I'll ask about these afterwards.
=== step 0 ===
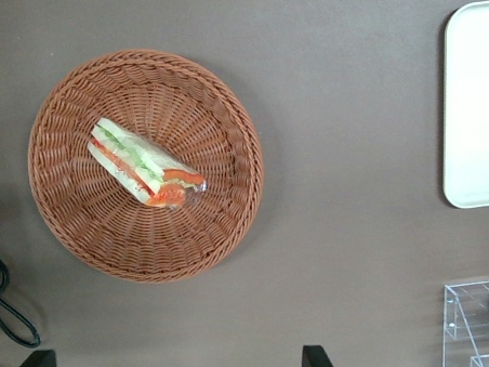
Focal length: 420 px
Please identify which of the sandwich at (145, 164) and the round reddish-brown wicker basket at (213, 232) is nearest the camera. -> The sandwich
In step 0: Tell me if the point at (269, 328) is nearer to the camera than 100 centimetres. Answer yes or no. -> Yes
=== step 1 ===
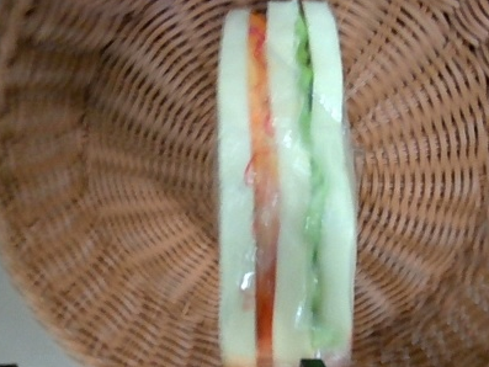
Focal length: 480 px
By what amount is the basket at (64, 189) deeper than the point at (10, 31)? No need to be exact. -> 6 centimetres
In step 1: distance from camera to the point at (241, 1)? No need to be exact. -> 24 centimetres
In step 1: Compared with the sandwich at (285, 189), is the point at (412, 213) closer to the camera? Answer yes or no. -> No
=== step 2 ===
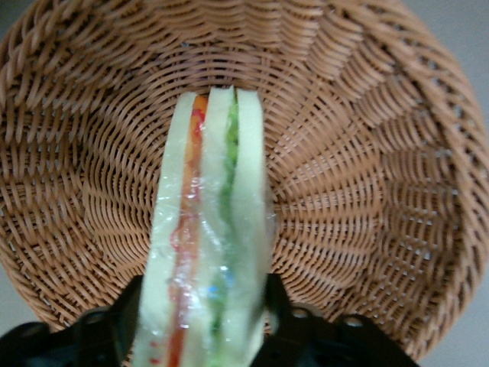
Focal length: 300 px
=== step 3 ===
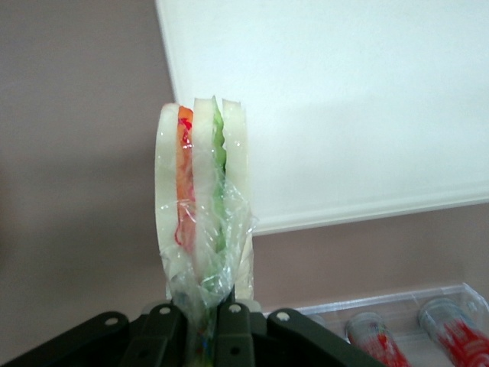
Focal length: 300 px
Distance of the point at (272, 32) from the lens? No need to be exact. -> 28 centimetres
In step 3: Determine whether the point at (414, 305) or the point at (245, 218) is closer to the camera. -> The point at (245, 218)
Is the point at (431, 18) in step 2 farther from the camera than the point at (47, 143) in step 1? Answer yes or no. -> No
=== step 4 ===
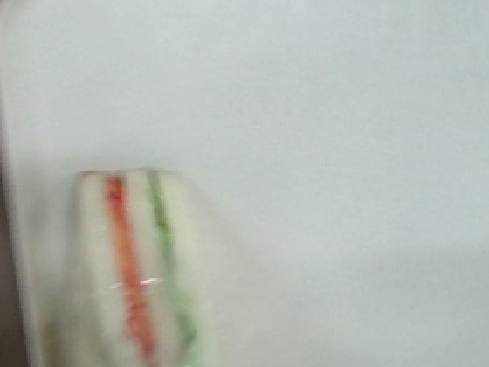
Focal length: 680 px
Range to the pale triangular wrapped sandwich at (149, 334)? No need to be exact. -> 27 centimetres
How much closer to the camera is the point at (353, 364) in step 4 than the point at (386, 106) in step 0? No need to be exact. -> 21 centimetres
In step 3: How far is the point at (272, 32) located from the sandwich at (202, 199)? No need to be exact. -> 21 centimetres
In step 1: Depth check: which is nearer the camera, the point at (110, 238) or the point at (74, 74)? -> The point at (74, 74)
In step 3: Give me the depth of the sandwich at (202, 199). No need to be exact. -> 14 centimetres
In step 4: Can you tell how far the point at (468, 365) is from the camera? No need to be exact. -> 37 centimetres
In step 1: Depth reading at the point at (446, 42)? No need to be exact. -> 23 centimetres
